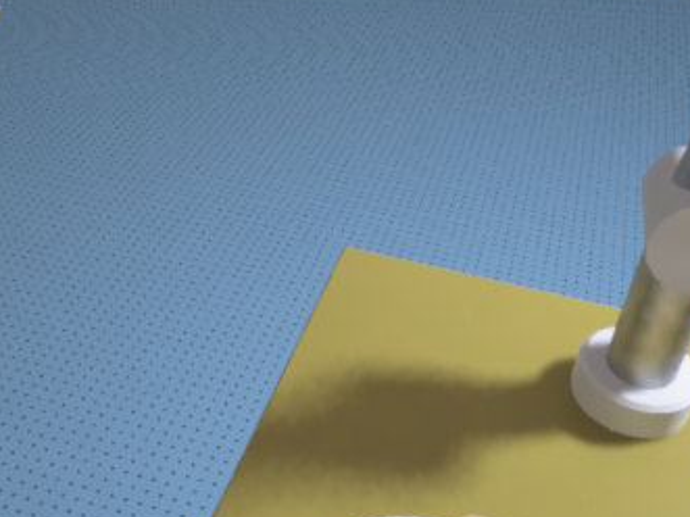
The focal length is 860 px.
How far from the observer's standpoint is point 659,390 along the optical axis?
627 mm

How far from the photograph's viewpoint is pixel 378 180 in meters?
2.526

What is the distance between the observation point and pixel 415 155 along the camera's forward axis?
8.699 feet

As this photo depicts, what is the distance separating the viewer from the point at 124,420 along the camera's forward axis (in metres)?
1.753

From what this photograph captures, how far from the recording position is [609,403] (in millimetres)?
625

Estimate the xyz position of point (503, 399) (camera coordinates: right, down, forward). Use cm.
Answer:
(12.1, 10.8, 65.8)

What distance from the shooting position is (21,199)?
2336 mm

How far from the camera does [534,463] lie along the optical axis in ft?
2.004

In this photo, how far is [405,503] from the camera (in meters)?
0.577

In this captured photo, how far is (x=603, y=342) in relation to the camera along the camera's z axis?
0.664 meters
